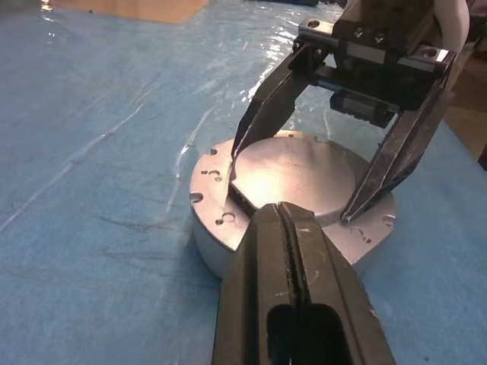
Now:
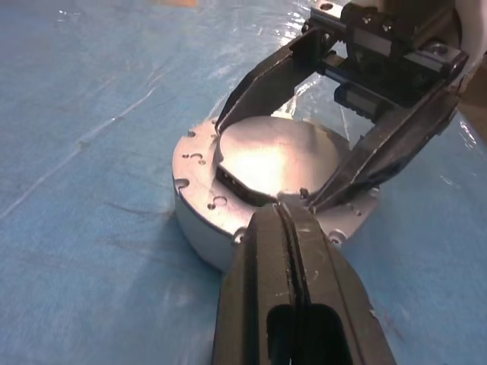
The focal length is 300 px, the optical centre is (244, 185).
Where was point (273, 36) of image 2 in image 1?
[258, 49]
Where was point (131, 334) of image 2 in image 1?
[123, 341]
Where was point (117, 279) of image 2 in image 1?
[109, 289]
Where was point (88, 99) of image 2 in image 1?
[78, 117]
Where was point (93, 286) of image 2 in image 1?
[85, 297]
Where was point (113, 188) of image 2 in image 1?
[104, 202]
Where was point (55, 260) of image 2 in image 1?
[48, 274]
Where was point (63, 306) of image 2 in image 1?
[56, 318]
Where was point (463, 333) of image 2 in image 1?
[442, 326]
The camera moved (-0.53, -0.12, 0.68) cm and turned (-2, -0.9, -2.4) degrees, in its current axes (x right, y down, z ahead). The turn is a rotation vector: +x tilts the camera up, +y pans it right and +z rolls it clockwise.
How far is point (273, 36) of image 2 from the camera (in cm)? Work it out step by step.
Match in image 1: (258, 49)
Lens distortion: small
With the camera's turn undone = (258, 49) rotated by (2, 0.9, 2.4) degrees = (269, 37)
Parallax in x = 269 - 273 = -4 px, too small to triangulate
Depth ≈ 40.9 cm
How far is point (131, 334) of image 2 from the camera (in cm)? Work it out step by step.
Match in image 1: (123, 341)
Lens distortion: small
With the camera's turn undone = (123, 341) rotated by (2, 0.9, 2.4) degrees = (124, 322)
Parallax in y = 322 - 334 = -12 px
Pixels from centre = 322 - 185 = 137 px
Depth = (focal length × move down - pixels from centre × move ahead) / parallax = (300 × (-0.12) - 137 × 0.68) / (-12) = (-36 - 93.16) / (-12) = -129.16 / (-12) = 10.8 cm
